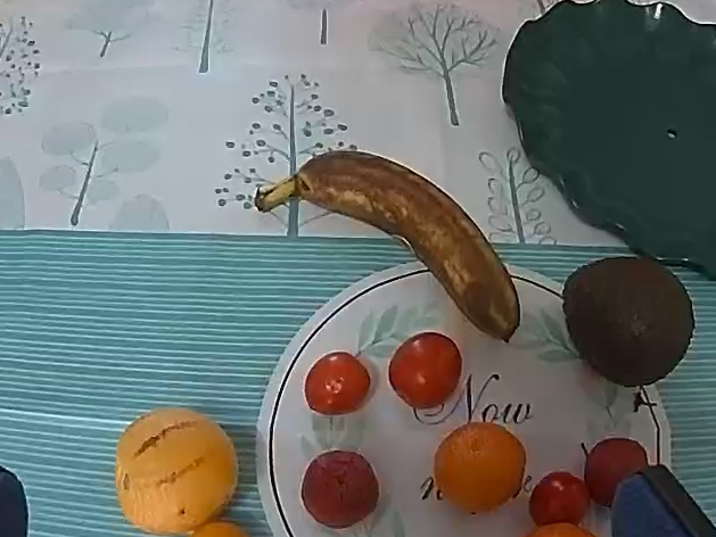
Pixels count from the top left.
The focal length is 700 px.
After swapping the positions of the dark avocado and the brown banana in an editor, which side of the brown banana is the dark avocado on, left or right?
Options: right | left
left
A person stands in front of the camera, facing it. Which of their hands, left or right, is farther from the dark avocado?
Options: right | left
right
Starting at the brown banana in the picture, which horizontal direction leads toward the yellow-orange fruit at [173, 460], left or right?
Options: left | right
left
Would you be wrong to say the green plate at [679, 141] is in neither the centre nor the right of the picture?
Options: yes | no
yes
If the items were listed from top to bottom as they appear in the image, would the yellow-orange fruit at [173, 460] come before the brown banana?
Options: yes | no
no
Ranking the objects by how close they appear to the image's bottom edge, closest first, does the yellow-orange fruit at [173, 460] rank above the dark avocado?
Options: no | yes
yes
